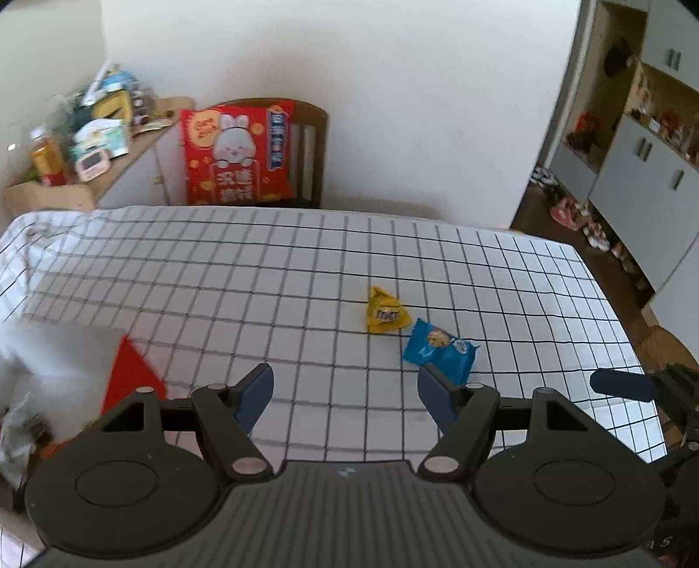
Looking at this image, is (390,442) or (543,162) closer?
(390,442)

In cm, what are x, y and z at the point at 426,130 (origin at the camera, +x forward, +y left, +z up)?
(100.3, -27.7, 54.8)

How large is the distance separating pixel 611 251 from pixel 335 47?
7.463 feet

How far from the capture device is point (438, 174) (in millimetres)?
1128

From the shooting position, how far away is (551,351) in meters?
0.379

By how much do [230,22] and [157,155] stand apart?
1.578 feet

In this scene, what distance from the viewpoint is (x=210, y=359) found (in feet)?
1.129

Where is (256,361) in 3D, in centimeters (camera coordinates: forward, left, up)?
(34.9, 9.9, -7.9)

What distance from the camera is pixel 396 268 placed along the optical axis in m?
0.460

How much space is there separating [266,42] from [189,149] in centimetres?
41.6

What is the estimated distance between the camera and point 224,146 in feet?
2.878

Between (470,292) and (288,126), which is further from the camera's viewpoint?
(288,126)

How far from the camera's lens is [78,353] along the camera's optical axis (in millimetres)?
257

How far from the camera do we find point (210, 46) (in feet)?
2.492

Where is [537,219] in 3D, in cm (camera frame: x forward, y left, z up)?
(199.9, -136.1, 50.9)

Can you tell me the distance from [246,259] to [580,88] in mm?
2997

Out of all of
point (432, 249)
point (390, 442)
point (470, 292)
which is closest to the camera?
point (390, 442)

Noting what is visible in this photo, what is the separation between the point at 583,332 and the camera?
402mm

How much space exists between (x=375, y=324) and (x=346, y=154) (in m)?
0.865

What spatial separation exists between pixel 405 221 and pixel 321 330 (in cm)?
26.0

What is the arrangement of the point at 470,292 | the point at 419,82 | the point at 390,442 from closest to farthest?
the point at 390,442 < the point at 470,292 < the point at 419,82

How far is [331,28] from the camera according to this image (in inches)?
29.51
